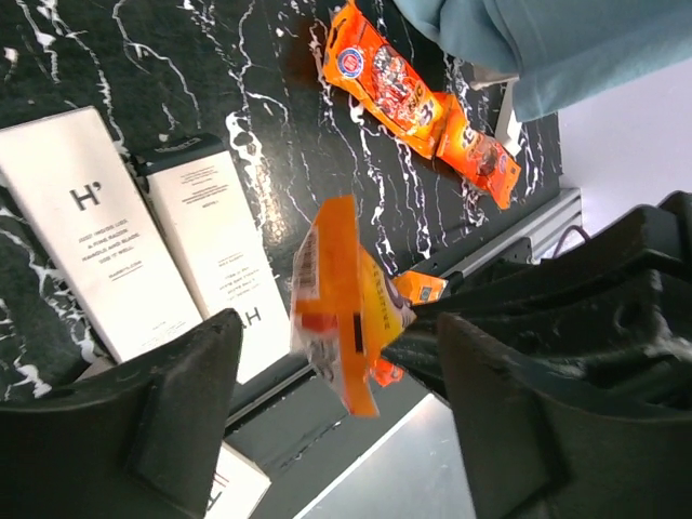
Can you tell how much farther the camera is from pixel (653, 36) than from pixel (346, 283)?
179mm
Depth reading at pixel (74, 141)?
234mm
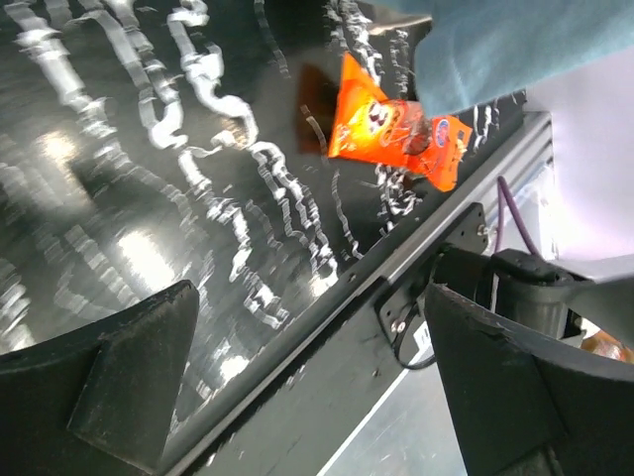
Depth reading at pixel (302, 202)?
309mm
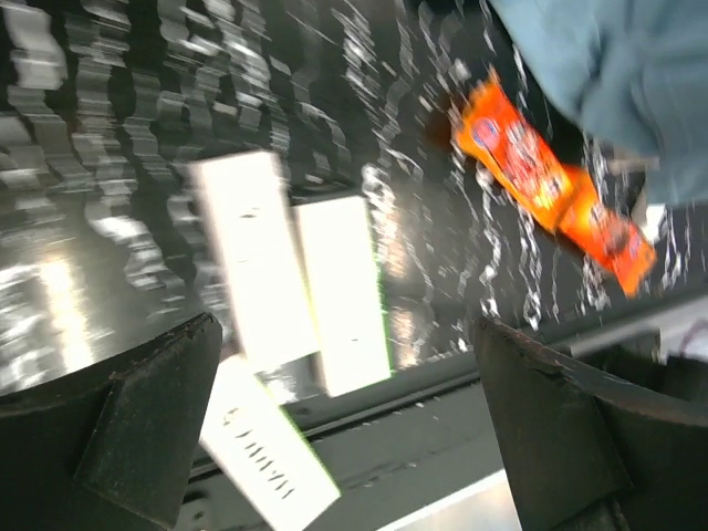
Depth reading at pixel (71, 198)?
304mm
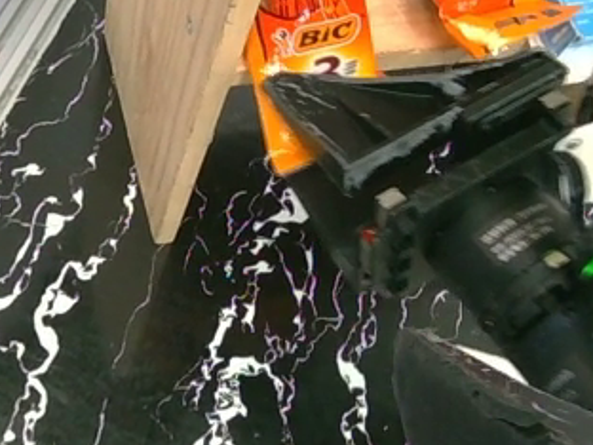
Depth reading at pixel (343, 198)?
370mm
